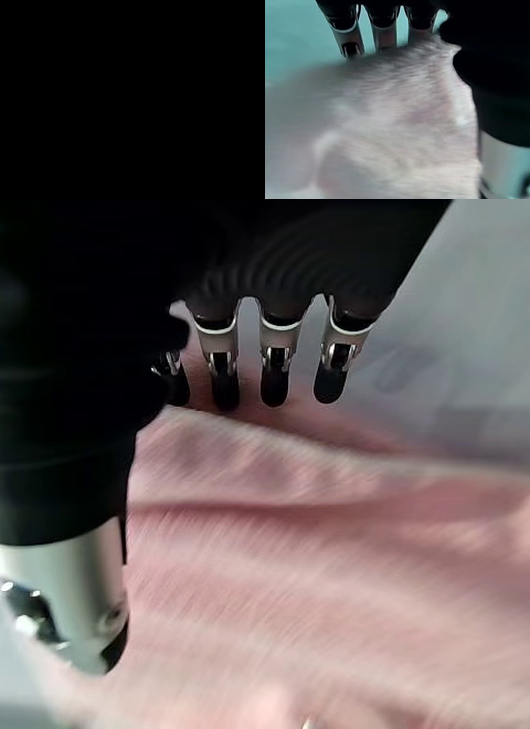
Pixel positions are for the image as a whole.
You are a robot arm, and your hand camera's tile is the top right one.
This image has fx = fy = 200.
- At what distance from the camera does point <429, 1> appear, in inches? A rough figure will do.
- 3 inches
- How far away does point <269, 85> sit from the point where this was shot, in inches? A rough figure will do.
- 8 inches
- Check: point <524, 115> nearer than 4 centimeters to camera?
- no
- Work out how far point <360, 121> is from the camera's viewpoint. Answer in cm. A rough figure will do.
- 18 centimeters
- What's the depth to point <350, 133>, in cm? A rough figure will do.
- 18 centimeters
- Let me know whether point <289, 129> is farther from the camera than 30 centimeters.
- no
